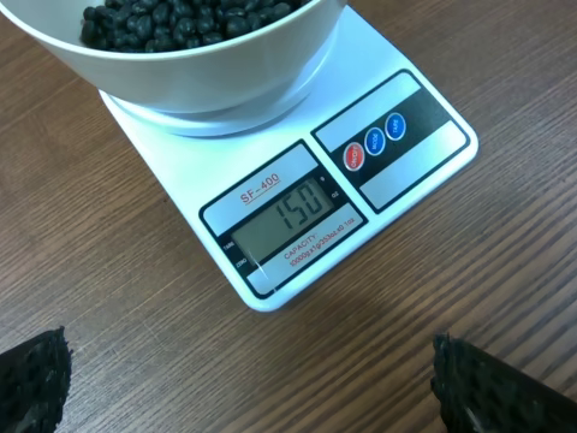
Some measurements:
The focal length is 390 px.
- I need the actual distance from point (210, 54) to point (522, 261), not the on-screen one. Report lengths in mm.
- Close to 186 mm.
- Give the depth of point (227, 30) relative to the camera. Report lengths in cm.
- Somewhere near 18.3 cm.
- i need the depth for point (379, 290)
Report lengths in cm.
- Maybe 20.6 cm.
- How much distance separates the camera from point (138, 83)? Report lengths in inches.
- Estimated at 5.6 in.
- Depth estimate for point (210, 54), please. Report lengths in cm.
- About 12.8 cm from the camera.
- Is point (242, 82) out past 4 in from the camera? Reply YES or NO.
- YES
